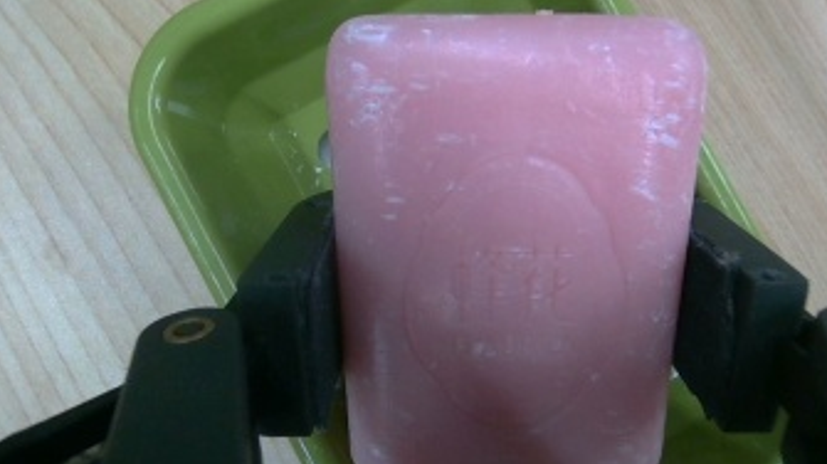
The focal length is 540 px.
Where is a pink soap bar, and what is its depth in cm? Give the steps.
Pixel: (514, 250)
Edges: (339, 255), (685, 255)
Apparent size = 685 − 339 = 346 px
Actual size ≈ 4.8 cm
Distance = focal length × actual size ÷ apparent size = 540 × 4.8 ÷ 346 = 7.5 cm
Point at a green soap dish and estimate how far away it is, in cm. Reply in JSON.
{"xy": [218, 102], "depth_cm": 10.3}
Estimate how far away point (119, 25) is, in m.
0.13
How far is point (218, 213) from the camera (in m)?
0.09
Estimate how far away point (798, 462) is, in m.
0.07
